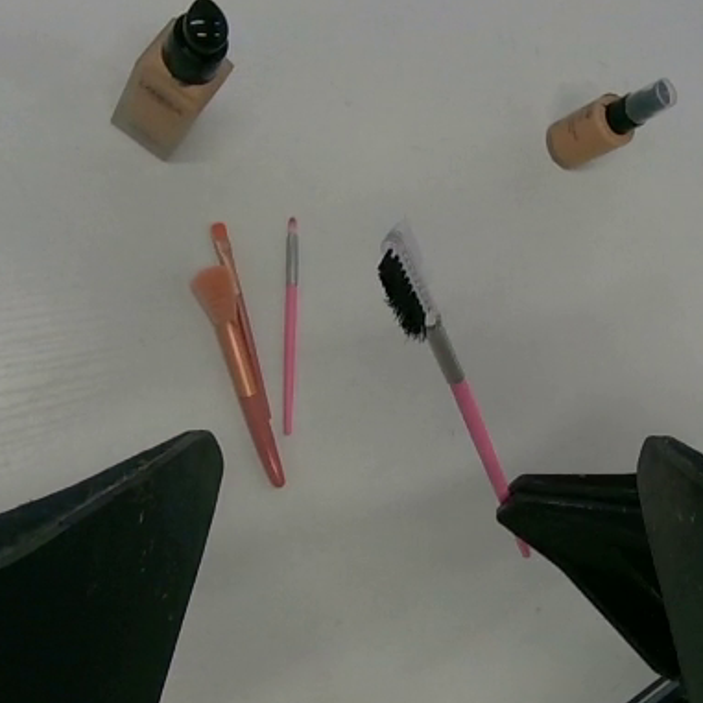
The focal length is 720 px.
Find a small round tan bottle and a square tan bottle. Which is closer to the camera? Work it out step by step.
Small round tan bottle: at (600, 128), depth ≈ 47.3 cm
Square tan bottle: at (181, 69), depth ≈ 29.3 cm
Comparison: 29.3 < 47.3
Answer: square tan bottle
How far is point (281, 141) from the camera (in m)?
0.398
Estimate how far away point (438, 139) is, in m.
0.458
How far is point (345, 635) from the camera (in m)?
0.388
